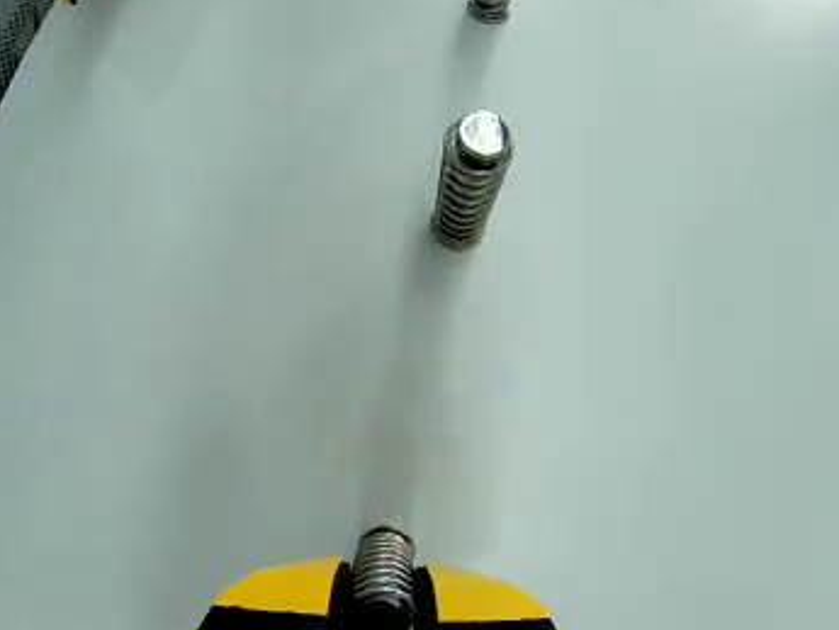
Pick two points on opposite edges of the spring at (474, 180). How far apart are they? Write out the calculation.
Physical size ≈ 1.5 cm
Endpoints: (441, 169), (499, 189)
Size in the image = sqrt((499 - 441)^2 + (189 - 169)^2) = 61 px
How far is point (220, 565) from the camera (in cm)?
14.7
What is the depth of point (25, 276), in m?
0.168
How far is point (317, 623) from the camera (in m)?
0.077
